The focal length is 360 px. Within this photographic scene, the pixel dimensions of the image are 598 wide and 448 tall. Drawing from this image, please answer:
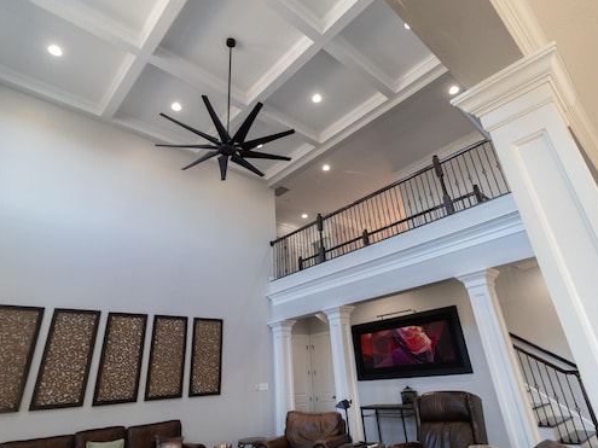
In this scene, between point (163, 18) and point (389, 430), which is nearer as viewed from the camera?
point (163, 18)

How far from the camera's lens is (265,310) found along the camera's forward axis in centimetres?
691

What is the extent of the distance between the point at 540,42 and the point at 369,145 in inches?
218

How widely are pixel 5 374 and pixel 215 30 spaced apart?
492cm

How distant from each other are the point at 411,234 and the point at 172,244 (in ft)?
12.8

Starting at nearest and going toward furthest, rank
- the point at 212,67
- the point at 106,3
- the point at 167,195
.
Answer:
1. the point at 106,3
2. the point at 212,67
3. the point at 167,195

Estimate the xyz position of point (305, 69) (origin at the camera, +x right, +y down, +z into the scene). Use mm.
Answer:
(96, -2405, 5477)

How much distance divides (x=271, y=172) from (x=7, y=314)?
4995 mm

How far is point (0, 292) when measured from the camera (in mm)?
4400

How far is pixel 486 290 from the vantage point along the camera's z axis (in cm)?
412

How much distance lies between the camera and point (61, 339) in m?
4.61

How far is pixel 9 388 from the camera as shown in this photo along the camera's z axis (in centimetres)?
415

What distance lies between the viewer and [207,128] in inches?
256

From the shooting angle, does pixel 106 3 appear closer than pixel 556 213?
No

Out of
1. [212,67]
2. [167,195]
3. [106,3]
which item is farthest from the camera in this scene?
[167,195]

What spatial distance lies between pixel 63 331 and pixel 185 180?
10.3 ft

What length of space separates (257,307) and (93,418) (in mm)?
2998

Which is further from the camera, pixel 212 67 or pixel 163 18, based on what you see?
pixel 212 67

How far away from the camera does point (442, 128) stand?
22.4 feet

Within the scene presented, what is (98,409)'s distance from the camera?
15.2 ft

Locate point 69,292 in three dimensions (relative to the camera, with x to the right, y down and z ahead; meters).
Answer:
(-3.08, 0.92, 4.87)

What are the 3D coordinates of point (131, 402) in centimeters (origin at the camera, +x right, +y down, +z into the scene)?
(-226, 241, 491)

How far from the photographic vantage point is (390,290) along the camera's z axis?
5.10 metres
